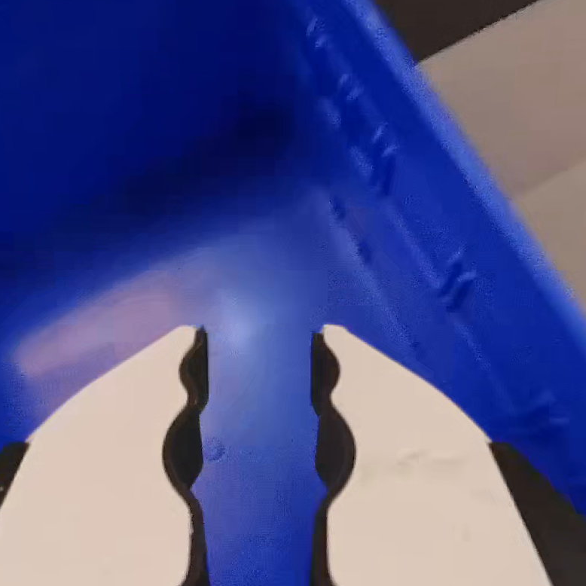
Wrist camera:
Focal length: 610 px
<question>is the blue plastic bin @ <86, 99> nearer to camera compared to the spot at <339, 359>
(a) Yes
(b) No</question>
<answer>(b)</answer>
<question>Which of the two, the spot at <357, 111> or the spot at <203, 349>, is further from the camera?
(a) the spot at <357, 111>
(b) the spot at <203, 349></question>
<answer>(a)</answer>
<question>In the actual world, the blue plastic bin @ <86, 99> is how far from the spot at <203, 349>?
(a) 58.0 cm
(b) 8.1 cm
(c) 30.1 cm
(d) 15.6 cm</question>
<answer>(d)</answer>
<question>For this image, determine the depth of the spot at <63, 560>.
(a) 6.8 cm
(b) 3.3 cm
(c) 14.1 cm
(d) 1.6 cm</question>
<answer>(a)</answer>
